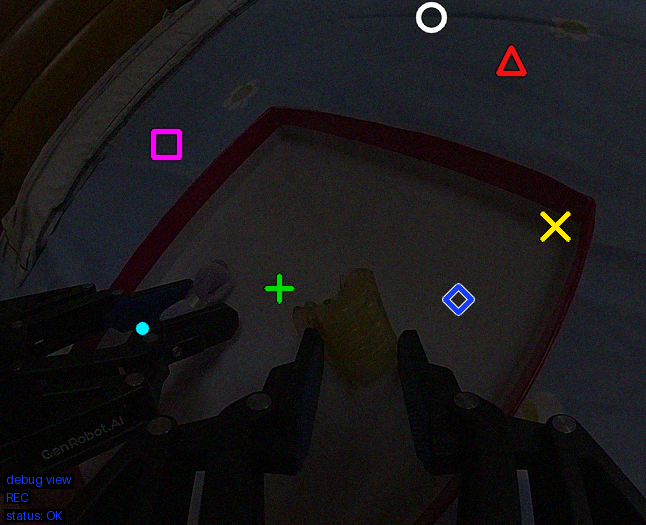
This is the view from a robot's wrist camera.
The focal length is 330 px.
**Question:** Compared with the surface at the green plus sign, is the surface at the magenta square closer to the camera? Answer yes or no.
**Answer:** no

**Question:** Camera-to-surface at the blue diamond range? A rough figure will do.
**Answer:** 13 cm

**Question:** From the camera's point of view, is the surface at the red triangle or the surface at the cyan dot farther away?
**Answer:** the surface at the red triangle

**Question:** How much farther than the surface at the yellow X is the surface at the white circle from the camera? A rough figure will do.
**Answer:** 12 cm

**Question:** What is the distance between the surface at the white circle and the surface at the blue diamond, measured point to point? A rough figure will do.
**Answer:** 27 cm

